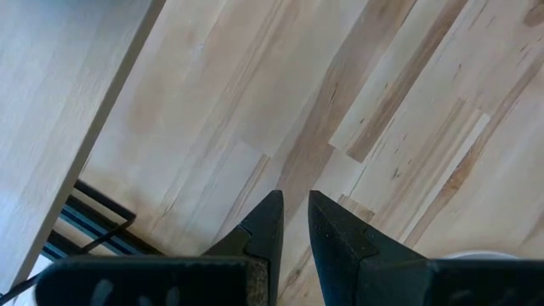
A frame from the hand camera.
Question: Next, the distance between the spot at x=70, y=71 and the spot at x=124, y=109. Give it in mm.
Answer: 158

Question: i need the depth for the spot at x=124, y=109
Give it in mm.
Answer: 329

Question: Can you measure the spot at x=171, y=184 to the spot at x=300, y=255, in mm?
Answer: 176

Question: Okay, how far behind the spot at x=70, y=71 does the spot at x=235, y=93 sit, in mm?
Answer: 136

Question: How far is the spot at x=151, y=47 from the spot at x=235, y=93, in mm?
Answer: 114

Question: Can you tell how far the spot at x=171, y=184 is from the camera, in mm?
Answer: 331

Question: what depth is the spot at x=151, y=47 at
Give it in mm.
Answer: 319

